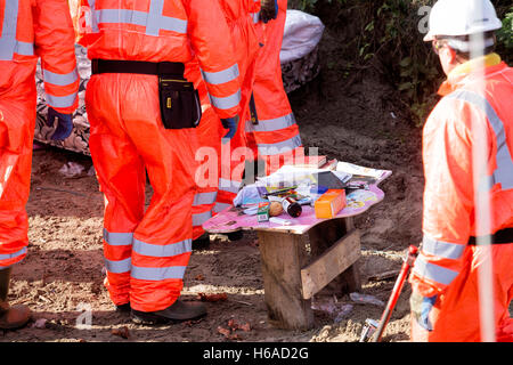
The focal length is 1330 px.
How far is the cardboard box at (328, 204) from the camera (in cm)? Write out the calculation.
Endpoints: (314, 204), (346, 204)
Physical span ≈ 17.3 cm
Apparent span = 346 − 314 = 32 px
Depth = focal length × physical span ÷ apparent span = 1330 × 17.3 ÷ 32 = 719.0 cm
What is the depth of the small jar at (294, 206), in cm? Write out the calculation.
Endpoints: (292, 198), (292, 217)
Physical span ≈ 10.5 cm
Apparent span = 217 − 198 = 19 px
Depth = focal length × physical span ÷ apparent span = 1330 × 10.5 ÷ 19 = 735.0 cm
